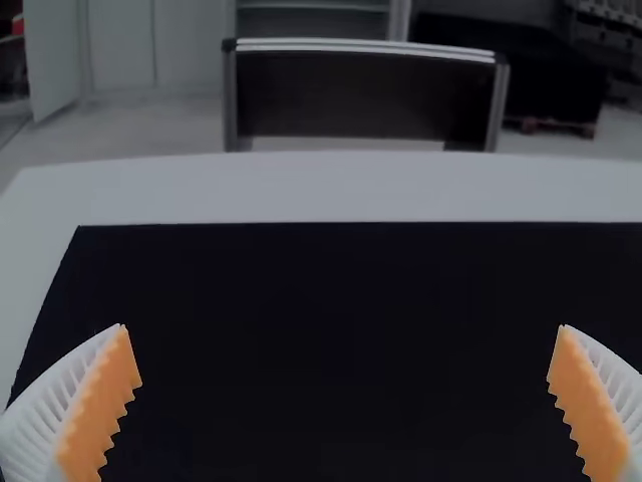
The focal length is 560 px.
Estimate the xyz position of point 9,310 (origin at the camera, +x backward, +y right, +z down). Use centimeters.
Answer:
(-56.5, -42.9, 7.5)

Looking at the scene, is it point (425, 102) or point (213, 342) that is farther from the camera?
point (425, 102)

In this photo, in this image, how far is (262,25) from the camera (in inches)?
131.38

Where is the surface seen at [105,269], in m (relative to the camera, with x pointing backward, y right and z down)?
(-0.641, -0.310, 0.024)

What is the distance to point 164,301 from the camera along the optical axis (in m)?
0.603

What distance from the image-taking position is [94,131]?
9.227ft

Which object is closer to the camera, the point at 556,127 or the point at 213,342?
the point at 213,342

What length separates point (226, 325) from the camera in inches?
22.88

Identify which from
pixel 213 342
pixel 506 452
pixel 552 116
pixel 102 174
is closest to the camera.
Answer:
pixel 506 452

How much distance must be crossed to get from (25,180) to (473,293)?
79.6 cm

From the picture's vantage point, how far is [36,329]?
540mm

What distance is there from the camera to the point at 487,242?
2.471 ft

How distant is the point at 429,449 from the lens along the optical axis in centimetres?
46.6

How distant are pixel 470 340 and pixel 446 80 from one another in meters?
1.073

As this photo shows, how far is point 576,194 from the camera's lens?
0.920 meters

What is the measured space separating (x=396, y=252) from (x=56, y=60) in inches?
121.23

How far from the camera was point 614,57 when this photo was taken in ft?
11.977

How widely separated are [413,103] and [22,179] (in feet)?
3.529

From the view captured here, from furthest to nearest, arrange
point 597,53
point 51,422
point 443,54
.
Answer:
point 597,53 > point 443,54 > point 51,422

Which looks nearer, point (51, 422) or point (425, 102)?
point (51, 422)

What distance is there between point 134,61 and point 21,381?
10.356 feet

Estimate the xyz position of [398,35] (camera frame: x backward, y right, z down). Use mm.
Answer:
(-3067, 289, -1282)

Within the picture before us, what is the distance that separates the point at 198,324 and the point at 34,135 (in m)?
2.924
